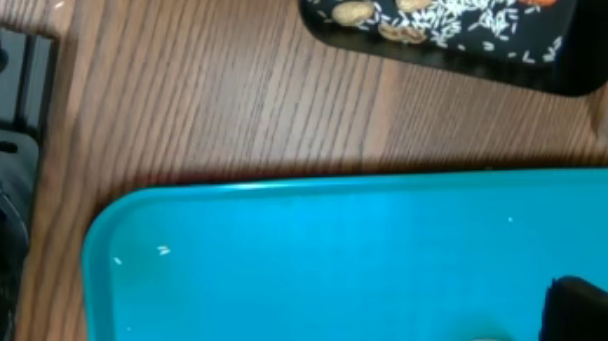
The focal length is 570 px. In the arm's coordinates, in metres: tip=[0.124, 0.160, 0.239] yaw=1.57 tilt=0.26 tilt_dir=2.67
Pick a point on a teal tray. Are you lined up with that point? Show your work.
Teal tray: pixel (286, 294)
Spot straight below the gripper: (224, 62)
Offset right in the image ≈ 0.039 m
Offset up in the image ≈ -0.156 m
Image right, in the arm's axes = (cos(yaw), sin(yaw)) = (cos(1.57), sin(1.57)) = (0.001, 1.000)
Image up, in the arm's axes = (-sin(yaw), cos(yaw)) = (-1.000, 0.001)
Move = offset right × image right + offset up × image up = 0.039 × (0.001, 1.000) + (-0.156) × (-1.000, 0.001) = (0.156, 0.039) m
Target = tip + move = (0.124, 0.160) + (0.156, 0.039) = (0.280, 0.199) m
Length of the move = √(0.156² + 0.039²) = 0.161 m
Lined up (within 0.02 m)? 0.161 ≥ 0.02, so no
